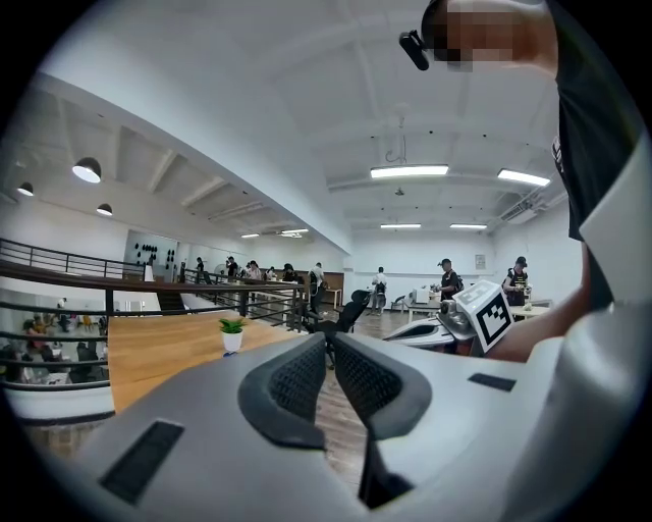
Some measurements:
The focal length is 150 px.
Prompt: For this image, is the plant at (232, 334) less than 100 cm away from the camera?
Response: Yes

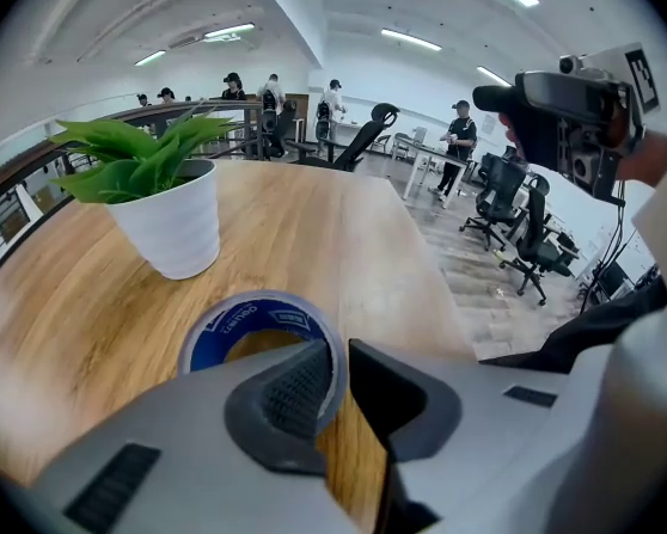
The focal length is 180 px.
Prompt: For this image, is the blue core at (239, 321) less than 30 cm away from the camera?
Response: Yes

